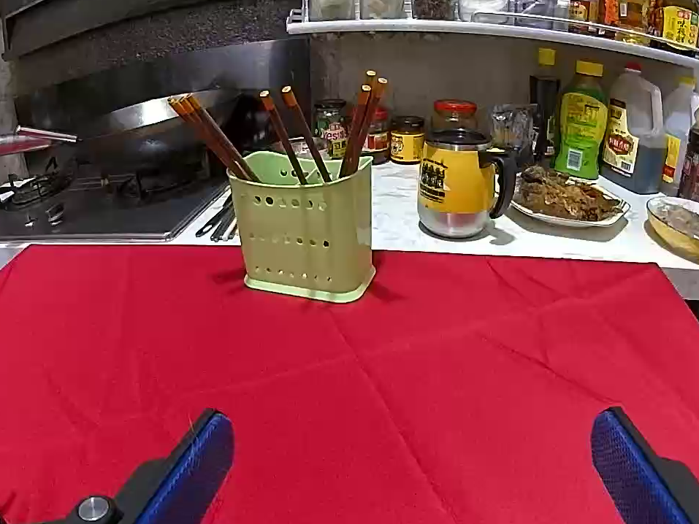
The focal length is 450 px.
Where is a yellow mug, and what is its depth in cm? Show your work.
Location: (459, 202)
Endpoints: (418, 181), (515, 185)
Size in the image = √((515 − 418)² + (185 − 181)²) = 97 px
Real size ≈ 12.3 cm
Distance from the camera = focal length × real size ÷ size in the image = 450 × 12.3 ÷ 97 = 57.1 cm
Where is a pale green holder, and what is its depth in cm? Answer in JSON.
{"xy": [304, 239], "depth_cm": 43.2}
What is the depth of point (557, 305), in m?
0.463
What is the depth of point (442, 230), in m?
0.587
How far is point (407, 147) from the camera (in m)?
0.853
